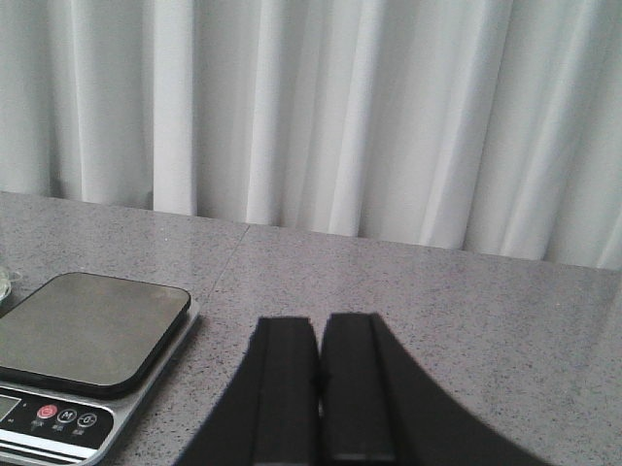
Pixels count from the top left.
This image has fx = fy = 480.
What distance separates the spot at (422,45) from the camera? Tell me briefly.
Seen from the camera, the spot at (422,45) lies at a depth of 65.8cm.
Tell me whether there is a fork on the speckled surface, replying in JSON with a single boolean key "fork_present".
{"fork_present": false}
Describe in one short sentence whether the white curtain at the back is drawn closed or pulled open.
The white curtain is drawn closed across the back.
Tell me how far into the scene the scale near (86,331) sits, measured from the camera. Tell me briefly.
The camera sees the scale near (86,331) at a depth of 39.3cm.
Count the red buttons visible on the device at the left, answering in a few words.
One red button
